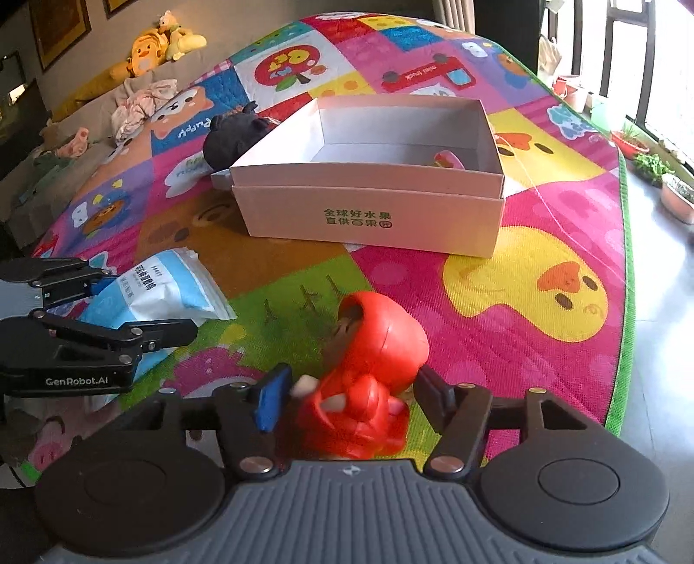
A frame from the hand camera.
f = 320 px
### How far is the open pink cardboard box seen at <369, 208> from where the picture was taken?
about 21.3 centimeters

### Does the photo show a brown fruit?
nope

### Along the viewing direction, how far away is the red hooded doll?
about 11.3 centimeters

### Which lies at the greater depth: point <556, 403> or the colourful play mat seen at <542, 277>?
the colourful play mat seen at <542, 277>

